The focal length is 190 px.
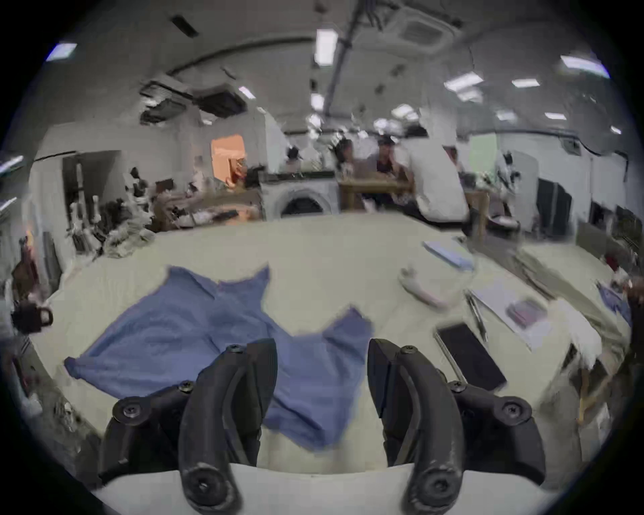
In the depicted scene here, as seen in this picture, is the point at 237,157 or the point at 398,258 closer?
the point at 398,258

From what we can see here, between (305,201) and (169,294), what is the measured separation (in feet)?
3.996

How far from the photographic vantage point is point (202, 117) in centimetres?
447.6

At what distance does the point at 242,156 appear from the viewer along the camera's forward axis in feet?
17.728

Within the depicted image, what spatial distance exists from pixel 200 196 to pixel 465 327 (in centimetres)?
205.5

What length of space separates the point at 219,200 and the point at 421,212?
163.1 cm

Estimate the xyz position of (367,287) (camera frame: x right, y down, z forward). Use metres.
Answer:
(0.102, 0.068, 0.419)

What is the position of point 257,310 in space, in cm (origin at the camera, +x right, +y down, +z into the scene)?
(-12.4, 10.1, 34.2)

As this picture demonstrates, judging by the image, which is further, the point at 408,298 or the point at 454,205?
the point at 454,205

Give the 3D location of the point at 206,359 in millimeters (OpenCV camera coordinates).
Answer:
(-183, 161, 238)

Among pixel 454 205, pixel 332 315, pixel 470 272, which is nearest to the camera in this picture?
pixel 332 315

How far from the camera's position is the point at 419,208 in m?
1.225

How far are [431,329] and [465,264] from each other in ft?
1.154

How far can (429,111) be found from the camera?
439.2 cm

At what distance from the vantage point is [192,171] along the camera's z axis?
467.8 centimetres

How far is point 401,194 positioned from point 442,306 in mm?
1336

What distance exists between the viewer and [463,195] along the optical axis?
1135 millimetres

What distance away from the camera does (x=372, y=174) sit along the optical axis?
5.709 feet

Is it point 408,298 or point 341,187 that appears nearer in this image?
point 408,298

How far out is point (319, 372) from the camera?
0.228m

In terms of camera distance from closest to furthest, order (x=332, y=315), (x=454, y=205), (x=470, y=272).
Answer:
(x=332, y=315) → (x=470, y=272) → (x=454, y=205)

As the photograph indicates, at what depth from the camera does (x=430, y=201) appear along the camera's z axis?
114.1cm

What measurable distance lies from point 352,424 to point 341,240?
0.609m
